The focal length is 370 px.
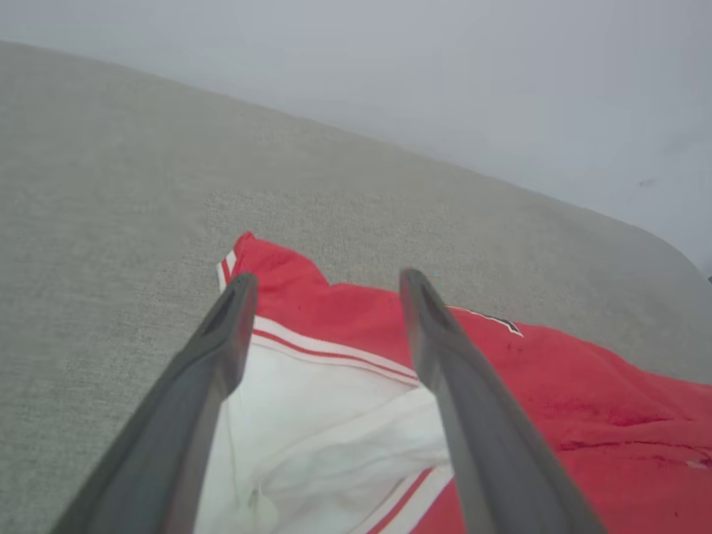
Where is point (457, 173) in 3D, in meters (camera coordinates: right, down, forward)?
(0.131, -0.122, 0.469)

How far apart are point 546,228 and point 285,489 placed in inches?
16.19

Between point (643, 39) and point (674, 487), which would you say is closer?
point (674, 487)

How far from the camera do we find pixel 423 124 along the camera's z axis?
628mm

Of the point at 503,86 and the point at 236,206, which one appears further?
the point at 503,86

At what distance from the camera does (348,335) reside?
225 mm

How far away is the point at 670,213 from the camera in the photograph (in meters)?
0.83

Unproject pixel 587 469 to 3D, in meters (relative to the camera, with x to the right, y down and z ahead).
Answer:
(0.149, 0.131, 0.237)

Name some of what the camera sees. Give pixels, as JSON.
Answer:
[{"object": "white sleeve", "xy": [318, 430]}]

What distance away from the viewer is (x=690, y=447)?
26.8 centimetres

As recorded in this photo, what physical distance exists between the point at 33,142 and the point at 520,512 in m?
0.36

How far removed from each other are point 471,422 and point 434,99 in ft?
2.05

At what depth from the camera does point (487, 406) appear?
0.215ft

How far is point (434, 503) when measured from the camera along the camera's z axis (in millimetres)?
186

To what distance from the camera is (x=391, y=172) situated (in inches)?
15.84

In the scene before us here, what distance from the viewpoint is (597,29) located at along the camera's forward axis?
1.756 ft

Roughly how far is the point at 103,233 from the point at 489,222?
1.174 feet
